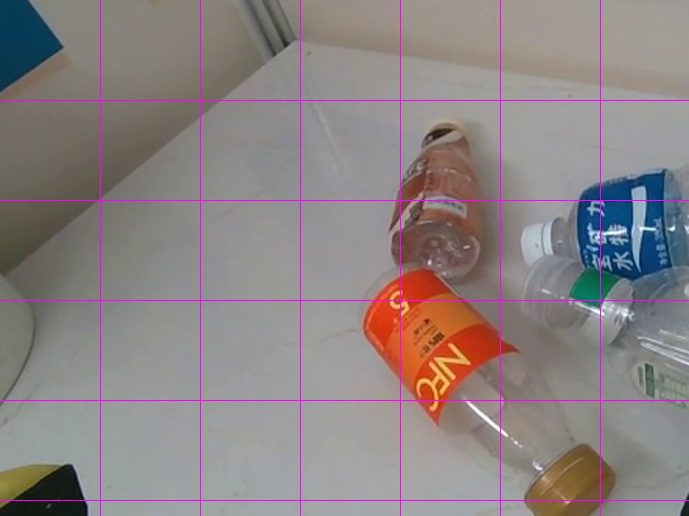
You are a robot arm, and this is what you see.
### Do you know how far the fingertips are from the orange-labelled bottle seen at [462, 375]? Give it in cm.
About 20.8 centimetres.

